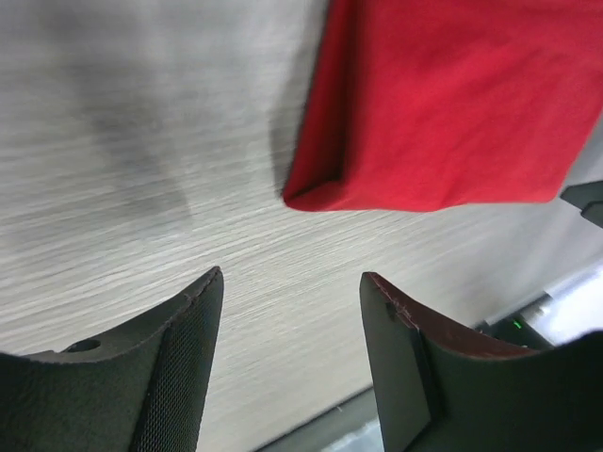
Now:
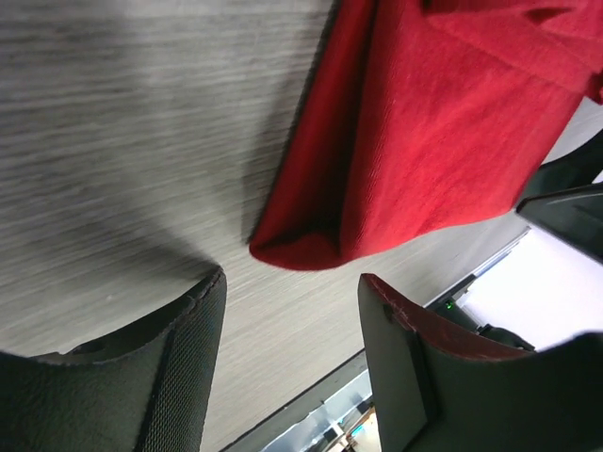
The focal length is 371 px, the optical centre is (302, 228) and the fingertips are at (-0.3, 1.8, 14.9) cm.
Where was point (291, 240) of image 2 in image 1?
[314, 187]
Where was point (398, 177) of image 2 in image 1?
[398, 130]
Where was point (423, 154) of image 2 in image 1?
[427, 116]
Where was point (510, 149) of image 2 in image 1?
[528, 123]
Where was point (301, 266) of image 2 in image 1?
[320, 207]
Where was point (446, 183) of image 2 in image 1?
[462, 151]
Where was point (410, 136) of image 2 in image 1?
[403, 92]
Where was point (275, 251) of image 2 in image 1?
[301, 198]
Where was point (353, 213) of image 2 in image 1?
[350, 151]
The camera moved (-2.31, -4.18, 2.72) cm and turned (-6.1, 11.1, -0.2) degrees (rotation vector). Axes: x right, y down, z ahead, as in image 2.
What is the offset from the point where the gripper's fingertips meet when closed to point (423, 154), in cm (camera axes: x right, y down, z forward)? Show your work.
Same point in image 1: (427, 116)
Lens distortion: small
Corrected for the turn = (427, 116) rotated by (6.1, -11.1, 0.2) degrees = (355, 78)
Shift in y = 78 - 154 = -76 px
Pixels from centre = 78 - 228 = -150 px
Depth = (focal length * move down - pixels from centre * move ahead) / shift = (371 * (-4.18) - (-150) * 2.72) / (-76) = (-1550.78 - (-408)) / (-76) = -1142.78 / (-76) = 15.0 cm
Right of the camera = (x - centre x) * depth / focal length = (423 - 302) * 15.0 / 371 = 4.9 cm
Down from the camera = (y - centre y) * depth / focal length = (154 - 228) * 15.0 / 371 = -3.0 cm
From the fingertips = (right, down, depth) - fingertips = (4.9, -3.0, 15.0) - (-0.3, 1.8, 14.9) = (5.2, -4.8, 0.1) cm
Would the fingertips close on that exact spot? no
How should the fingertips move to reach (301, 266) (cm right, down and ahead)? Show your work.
Same point in image 1: (320, 207)
Lens distortion: small
Corrected for the turn = (320, 207) rotated by (6.1, -11.1, 0.2) degrees = (248, 166)
Shift in y = 166 - 266 = -100 px
Pixels from centre = 166 - 228 = -62 px
Depth = (focal length * move down - pixels from centre * move ahead) / shift = (371 * (-4.18) - (-62) * 2.72) / (-100) = (-1550.78 - (-168.64)) / (-100) = -1382.14 / (-100) = 13.8 cm
Right of the camera = (x - centre x) * depth / focal length = (301 - 302) * 13.8 / 371 = 0.0 cm
Down from the camera = (y - centre y) * depth / focal length = (266 - 228) * 13.8 / 371 = 1.4 cm
From the fingertips = (right, down, depth) - fingertips = (0.0, 1.4, 13.8) - (-0.3, 1.8, 14.9) = (0.3, -0.4, -1.1) cm
Would the fingertips close on that exact spot? maybe
